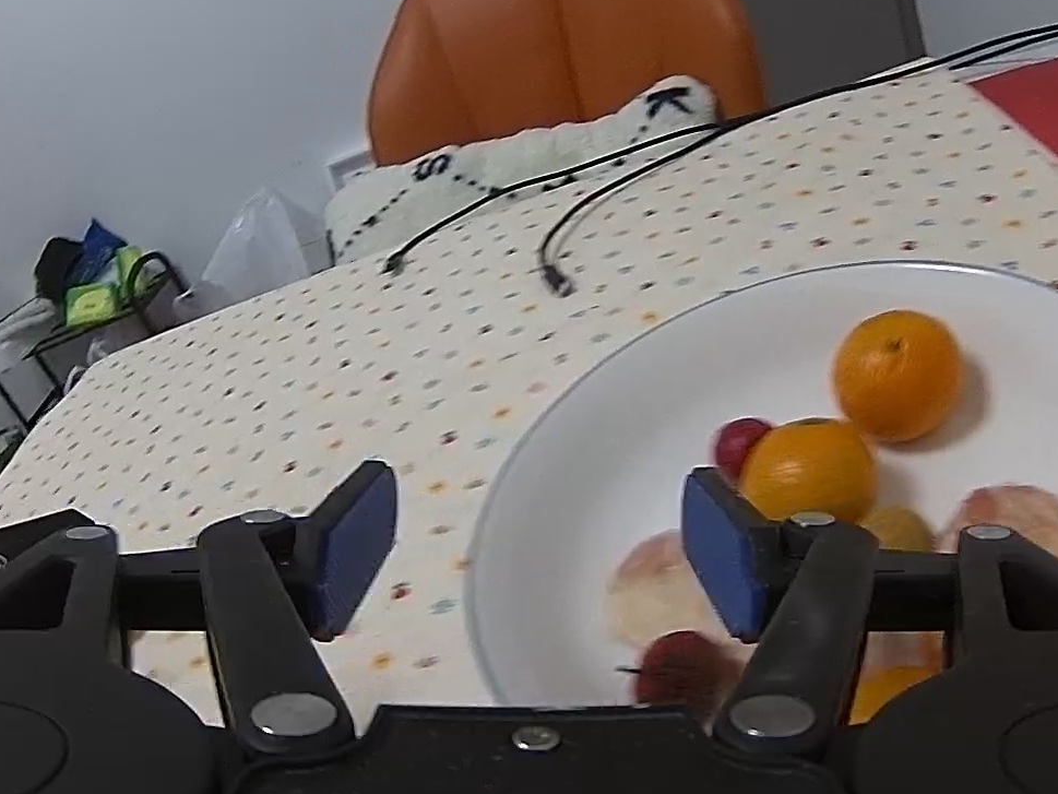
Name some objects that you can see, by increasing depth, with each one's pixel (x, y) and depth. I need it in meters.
1. dark red fruit: [687, 670], 0.179 m
2. orange fruit: [811, 464], 0.209 m
3. pale pink round fruit: [654, 592], 0.212 m
4. orange fruit: [896, 375], 0.230 m
5. dark red fruit: [734, 442], 0.244 m
6. white patterned pillow: [380, 209], 0.888 m
7. white plastic bag: [260, 251], 1.640 m

